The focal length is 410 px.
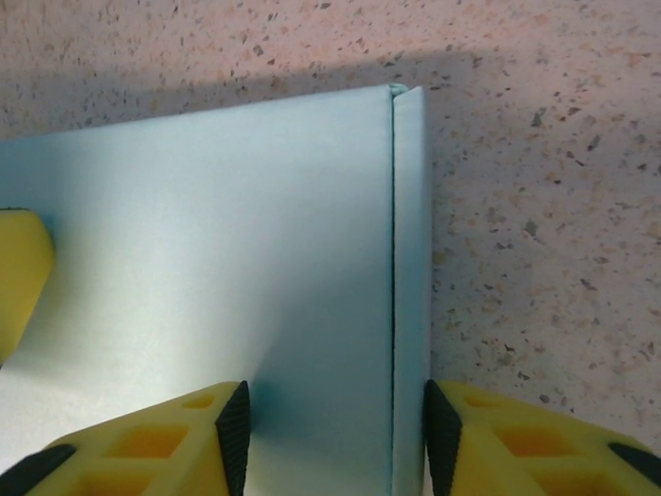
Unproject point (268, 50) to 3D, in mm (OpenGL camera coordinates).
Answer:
(-22, 72, -147)

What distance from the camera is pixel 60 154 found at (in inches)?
4.79

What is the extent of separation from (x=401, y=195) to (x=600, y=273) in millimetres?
65

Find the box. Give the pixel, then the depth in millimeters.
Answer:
[206,227], 103 millimeters

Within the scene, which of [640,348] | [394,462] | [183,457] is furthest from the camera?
[640,348]

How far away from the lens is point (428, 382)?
0.088 meters

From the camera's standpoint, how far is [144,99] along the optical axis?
6.46 inches

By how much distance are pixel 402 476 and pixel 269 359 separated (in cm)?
3.8

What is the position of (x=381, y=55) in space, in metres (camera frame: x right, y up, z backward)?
(0.017, 0.063, -0.133)

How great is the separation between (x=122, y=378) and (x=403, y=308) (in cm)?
8.1

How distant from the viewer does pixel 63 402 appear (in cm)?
11.9

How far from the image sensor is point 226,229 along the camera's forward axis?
0.101 meters

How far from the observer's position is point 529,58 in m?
0.118

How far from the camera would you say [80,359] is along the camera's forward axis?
0.117 m

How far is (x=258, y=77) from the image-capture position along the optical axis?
14.7 cm

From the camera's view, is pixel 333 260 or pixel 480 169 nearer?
pixel 333 260

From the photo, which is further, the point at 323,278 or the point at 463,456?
the point at 323,278

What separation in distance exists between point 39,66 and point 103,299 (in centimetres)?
13.9
